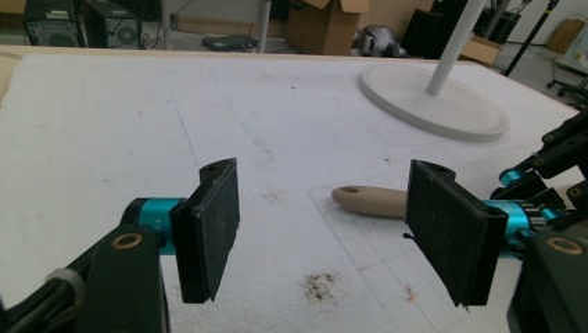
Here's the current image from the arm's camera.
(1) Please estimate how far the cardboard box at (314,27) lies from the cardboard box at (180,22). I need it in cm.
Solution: 101.7 centimetres
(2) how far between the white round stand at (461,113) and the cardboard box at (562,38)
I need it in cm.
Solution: 520.0 centimetres
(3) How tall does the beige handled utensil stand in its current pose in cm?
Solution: 2.0 centimetres
